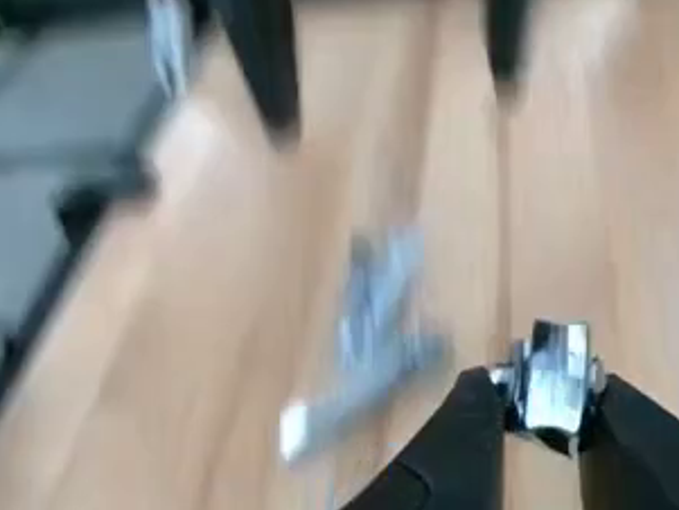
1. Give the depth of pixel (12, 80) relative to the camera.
Approximately 2.656 m
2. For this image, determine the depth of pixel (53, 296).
Approximately 0.397 m
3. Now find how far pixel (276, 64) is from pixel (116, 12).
Approximately 0.473 m
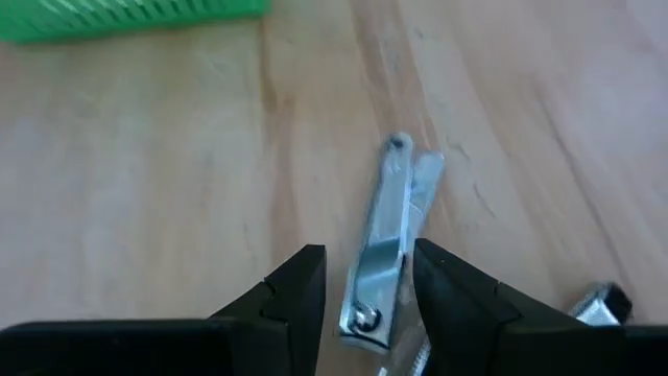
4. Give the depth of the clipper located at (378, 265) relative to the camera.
Approximately 0.114 m
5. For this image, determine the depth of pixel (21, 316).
Approximately 0.113 m
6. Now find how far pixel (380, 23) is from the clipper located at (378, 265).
Approximately 0.129 m
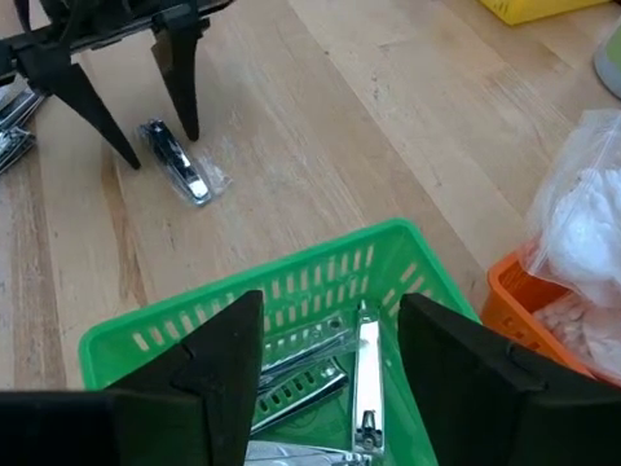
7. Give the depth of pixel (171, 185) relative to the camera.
Approximately 0.265 m
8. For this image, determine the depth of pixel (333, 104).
Approximately 0.316 m
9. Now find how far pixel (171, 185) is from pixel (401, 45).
Approximately 0.232 m
